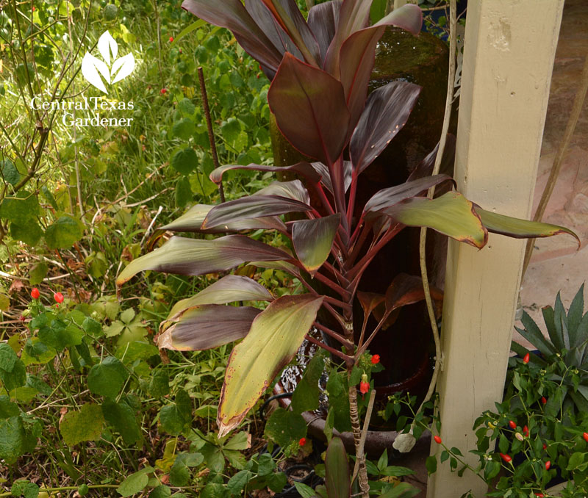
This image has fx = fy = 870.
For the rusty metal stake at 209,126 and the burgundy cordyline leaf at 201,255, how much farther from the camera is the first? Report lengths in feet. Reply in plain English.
From the viewpoint, the rusty metal stake at 209,126 is farther than the burgundy cordyline leaf at 201,255 by approximately 0.9 ft.
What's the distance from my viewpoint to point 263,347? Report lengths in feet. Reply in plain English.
Point 263,347 appears at a camera distance of 4.5 ft.
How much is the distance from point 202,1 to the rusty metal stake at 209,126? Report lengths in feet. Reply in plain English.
The straight-line distance between point 202,1 and the rusty metal stake at 209,126 is 1.3 ft.
